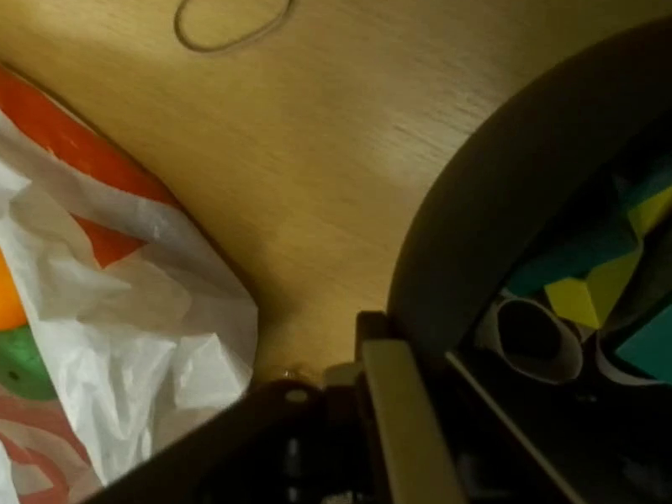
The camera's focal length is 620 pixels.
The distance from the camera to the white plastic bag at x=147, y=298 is 26.6 centimeters.
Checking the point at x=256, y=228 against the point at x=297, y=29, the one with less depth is the point at x=297, y=29.
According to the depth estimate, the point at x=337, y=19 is 24.3 centimeters from the camera.
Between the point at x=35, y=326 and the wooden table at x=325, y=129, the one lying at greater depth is the wooden table at x=325, y=129.
